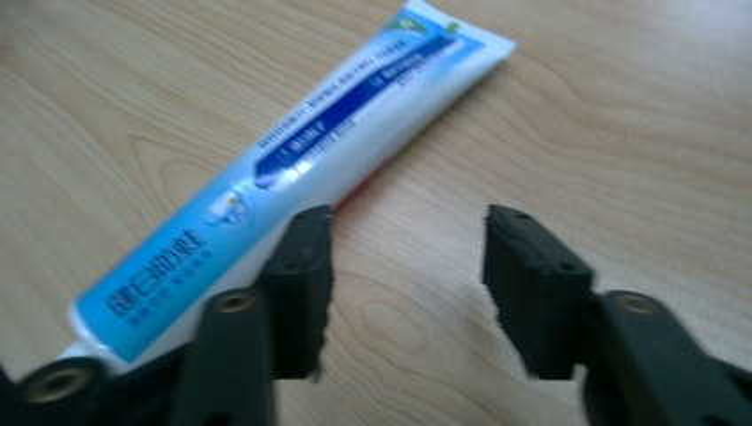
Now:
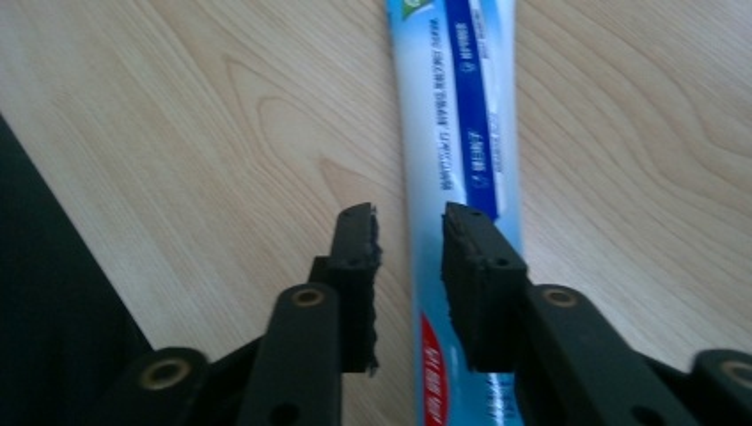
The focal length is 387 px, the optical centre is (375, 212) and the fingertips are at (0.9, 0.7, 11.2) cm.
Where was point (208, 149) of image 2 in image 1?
[114, 221]
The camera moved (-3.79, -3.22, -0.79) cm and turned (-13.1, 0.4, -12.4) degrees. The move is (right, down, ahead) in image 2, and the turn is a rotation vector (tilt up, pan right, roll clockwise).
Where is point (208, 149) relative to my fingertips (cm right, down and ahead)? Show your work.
In image 1: (114, 221)
Lens distortion: small
Without the rotation = (114, 221) rotated by (13.1, -0.4, 12.4) degrees = (114, 72)
Disparity in x = 114 - 208 = -94 px
Pixels from centre = 114 - 375 = -261 px
Depth = (focal length * move right - pixels from centre * move ahead) / disparity = (387 * (-3.79) - (-261) * (-0.79)) / (-94) = (-1466.73 - 206.19) / (-94) = -1672.92 / (-94) = 17.8 cm
Right of the camera = (x - centre x) * depth / focal length = (208 - 375) * 17.8 / 387 = -7.7 cm
Down from the camera = (y - centre y) * depth / focal length = (149 - 212) * 17.8 / 387 = -2.9 cm
From the fingertips = (right, down, depth) - fingertips = (-7.7, -2.9, 17.8) - (0.9, 0.7, 11.2) = (-8.6, -3.6, 6.6) cm
Between the fingers? no
